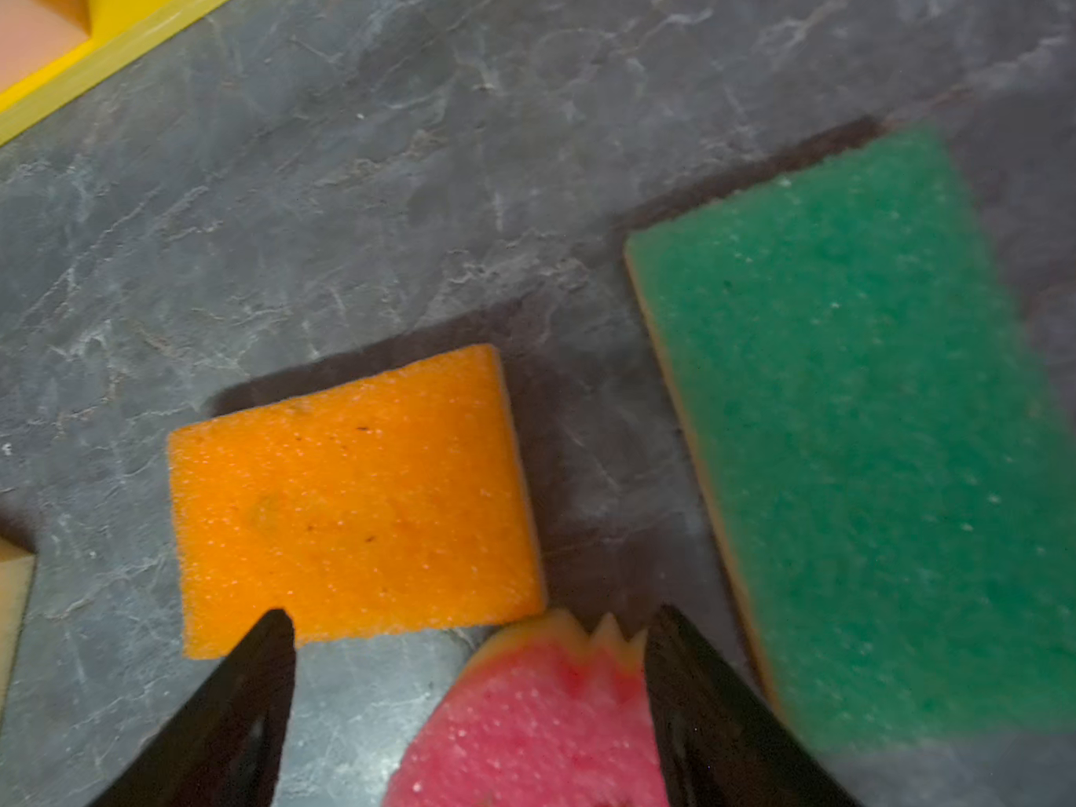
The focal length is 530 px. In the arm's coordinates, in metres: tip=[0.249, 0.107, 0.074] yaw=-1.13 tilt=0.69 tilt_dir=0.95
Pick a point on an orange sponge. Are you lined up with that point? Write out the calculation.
Orange sponge: at (354, 502)
Where the gripper would land if lowered vertically: (519, 568)
Error right in the image ≈ -0.048 m
Error up in the image ≈ 0.013 m
Image right, in the arm's axes = (cos(yaw), sin(yaw)) = (cos(-1.13), sin(-1.13)) = (0.427, -0.904)
Image up, in the arm's axes = (-sin(yaw), cos(yaw)) = (0.904, 0.427)
Move = error right * image right + error up * image up = -0.048 * (0.427, -0.904) + 0.013 * (0.904, 0.427) = (-0.009, 0.049) m
Goal = tip + move = (0.249, 0.107) + (-0.009, 0.049) = (0.240, 0.156) m
Length of the move = sqrt((-0.009)^2 + 0.049^2) = 0.050 m
Lined up (within 0.02 m)? 0.050 >= 0.02, so no
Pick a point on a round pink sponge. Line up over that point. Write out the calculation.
Round pink sponge: at (532, 722)
Where the gripper would land if lowered vertically: (519, 568)
Error right in the image ≈ 0.007 m
Error up in the image ≈ -0.024 m
Image right, in the arm's axes = (cos(yaw), sin(yaw)) = (cos(-1.13), sin(-1.13)) = (0.427, -0.904)
Image up, in the arm's axes = (-sin(yaw), cos(yaw)) = (0.904, 0.427)
Move = error right * image right + error up * image up = 0.007 * (0.427, -0.904) + (-0.024) * (0.904, 0.427) = (-0.019, -0.017) m
Goal = tip + move = (0.249, 0.107) + (-0.019, -0.017) = (0.230, 0.090) m
Length of the move = sqrt((-0.019)^2 + (-0.017)^2) = 0.025 m
Lined up before the move (within 0.02 m)? 0.025 >= 0.02, so no
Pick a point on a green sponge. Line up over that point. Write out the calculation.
Green sponge: at (900, 453)
Where the gripper would land if lowered vertically: (519, 568)
Error right in the image ≈ 0.083 m
Error up in the image ≈ 0.029 m
Image right, in the arm's axes = (cos(yaw), sin(yaw)) = (cos(-1.13), sin(-1.13)) = (0.427, -0.904)
Image up, in the arm's axes = (-sin(yaw), cos(yaw)) = (0.904, 0.427)
Move = error right * image right + error up * image up = 0.083 * (0.427, -0.904) + 0.029 * (0.904, 0.427) = (0.062, -0.063) m
Goal = tip + move = (0.249, 0.107) + (0.062, -0.063) = (0.311, 0.044) m
Length of the move = sqrt(0.062^2 + (-0.063)^2) = 0.088 m
Lined up before the move (within 0.02 m)? 0.088 >= 0.02, so no
